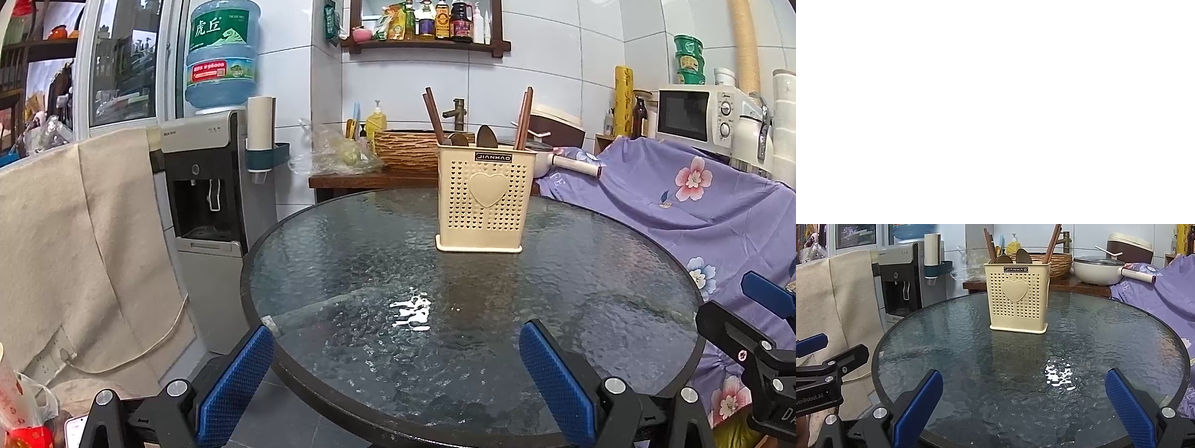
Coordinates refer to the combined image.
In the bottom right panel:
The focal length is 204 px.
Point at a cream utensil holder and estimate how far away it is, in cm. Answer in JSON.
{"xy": [1019, 300], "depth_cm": 44.6}
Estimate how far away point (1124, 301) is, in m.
0.867
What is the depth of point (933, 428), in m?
0.200
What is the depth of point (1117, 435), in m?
0.185
